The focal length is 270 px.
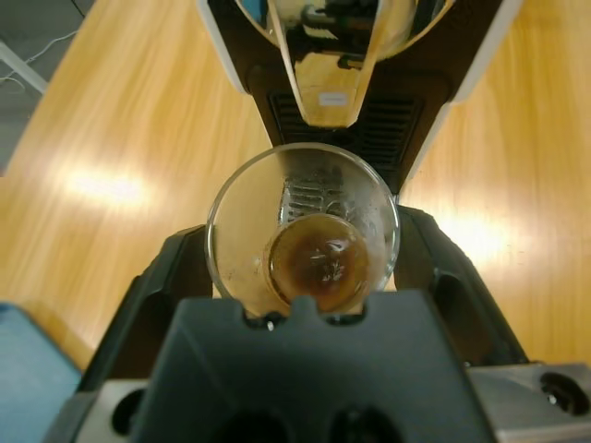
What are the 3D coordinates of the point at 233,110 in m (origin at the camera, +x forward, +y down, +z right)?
(0.271, -0.128, -0.068)

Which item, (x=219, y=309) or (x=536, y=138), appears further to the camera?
(x=536, y=138)

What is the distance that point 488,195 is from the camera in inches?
8.45

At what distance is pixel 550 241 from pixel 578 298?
43 millimetres

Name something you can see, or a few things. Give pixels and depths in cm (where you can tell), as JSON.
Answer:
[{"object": "coffee", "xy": [318, 263]}, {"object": "small clear round glass", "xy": [303, 231]}, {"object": "chrome spout", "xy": [324, 65], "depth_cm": 6.9}]

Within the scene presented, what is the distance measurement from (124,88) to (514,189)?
0.393 metres

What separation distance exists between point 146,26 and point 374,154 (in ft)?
1.146

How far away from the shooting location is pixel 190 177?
0.256m

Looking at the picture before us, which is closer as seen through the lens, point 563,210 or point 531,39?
point 563,210

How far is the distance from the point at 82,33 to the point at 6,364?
388 mm

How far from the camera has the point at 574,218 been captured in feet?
0.660

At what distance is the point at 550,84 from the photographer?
0.769 feet

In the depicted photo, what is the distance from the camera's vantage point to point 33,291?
244mm

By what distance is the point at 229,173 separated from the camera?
25.1cm

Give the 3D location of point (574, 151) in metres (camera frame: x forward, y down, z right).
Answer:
(0.215, -0.071, 0.220)

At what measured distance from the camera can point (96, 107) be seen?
29.7 cm

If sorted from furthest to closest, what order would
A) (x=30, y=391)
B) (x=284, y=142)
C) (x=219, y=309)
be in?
(x=30, y=391) → (x=284, y=142) → (x=219, y=309)

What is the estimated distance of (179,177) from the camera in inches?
10.13
